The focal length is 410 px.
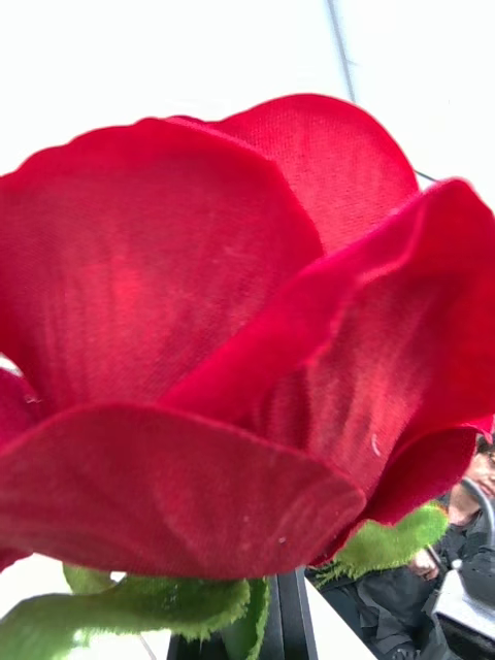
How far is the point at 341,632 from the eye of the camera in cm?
64.7

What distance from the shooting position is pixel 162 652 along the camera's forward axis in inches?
19.07
